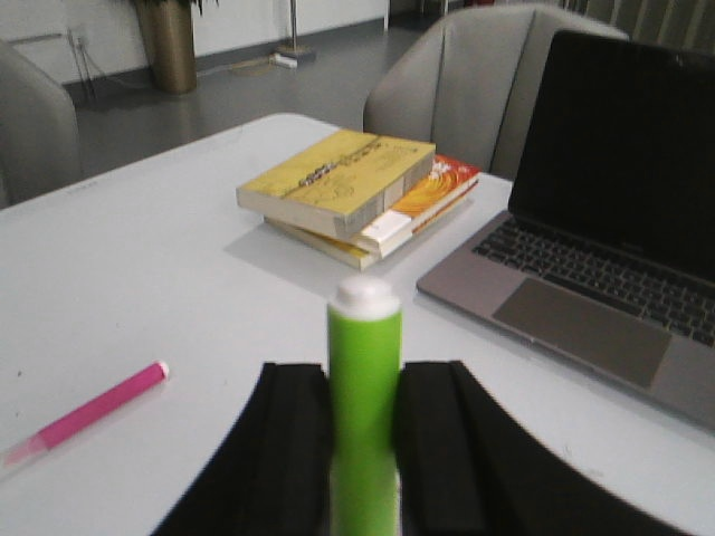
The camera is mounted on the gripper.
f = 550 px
### Give the 3D distance separating pixel (248, 293) and pixel (80, 451).
Approx. 20.6 centimeters

### Give me the depth of pixel (444, 299).
Approx. 53.1 centimeters

### Tell me the distance between the camera and pixel (454, 382).
Approx. 10.6 centimeters

### Depth of pixel (420, 255) from the viewer?
Approx. 60.7 centimeters

### Determine the distance from pixel (645, 54) to pixel (420, 255).
Approx. 30.1 centimeters

### Give me the depth of pixel (80, 451).
Approx. 39.0 centimeters

### how far away is pixel (248, 293) from the camera in this shot
Approx. 54.8 centimeters

### What distance is pixel (655, 45) from the camera at?
Approx. 54.2 centimeters

